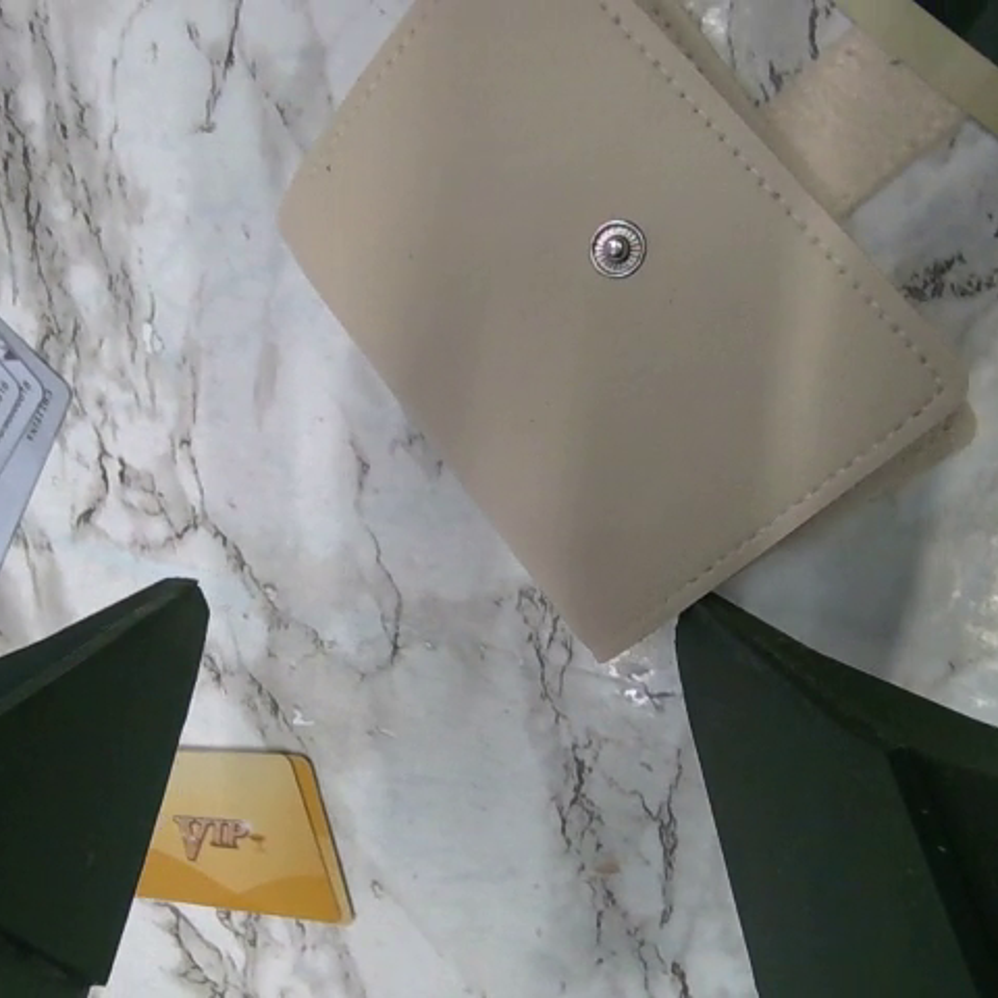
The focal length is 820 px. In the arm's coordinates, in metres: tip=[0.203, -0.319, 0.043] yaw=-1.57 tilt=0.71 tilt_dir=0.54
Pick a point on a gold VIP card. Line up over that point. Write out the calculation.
Gold VIP card: pixel (242, 836)
Spot straight below the gripper: (493, 562)
Offset right in the image: about -0.077 m
Offset up in the image: about -0.094 m
Image right, in the arm's axes = (cos(yaw), sin(yaw)) = (cos(-1.57), sin(-1.57)) = (0.001, -1.000)
Image up, in the arm's axes = (-sin(yaw), cos(yaw)) = (1.000, 0.001)
Move = offset right * image right + offset up * image up = -0.077 * (0.001, -1.000) + (-0.094) * (1.000, 0.001) = (-0.094, 0.077) m
Target = tip + move = (0.203, -0.319) + (-0.094, 0.077) = (0.109, -0.242) m
Distance to move = sqrt((-0.094)^2 + 0.077^2) = 0.122 m
Lined up already (within 0.02 m)? 0.122 >= 0.02, so no
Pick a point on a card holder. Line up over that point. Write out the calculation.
Card holder: pixel (643, 421)
Spot straight below the gripper: (493, 562)
Offset right in the image: about 0.034 m
Offset up in the image: about 0.036 m
Image right, in the arm's axes = (cos(yaw), sin(yaw)) = (cos(-1.57), sin(-1.57)) = (0.001, -1.000)
Image up, in the arm's axes = (-sin(yaw), cos(yaw)) = (1.000, 0.001)
Move = offset right * image right + offset up * image up = 0.034 * (0.001, -1.000) + 0.036 * (1.000, 0.001) = (0.036, -0.034) m
Target = tip + move = (0.203, -0.319) + (0.036, -0.034) = (0.239, -0.353) m
Distance to move = sqrt(0.036^2 + (-0.034)^2) = 0.050 m
Lined up already (within 0.02 m)? 0.050 >= 0.02, so no
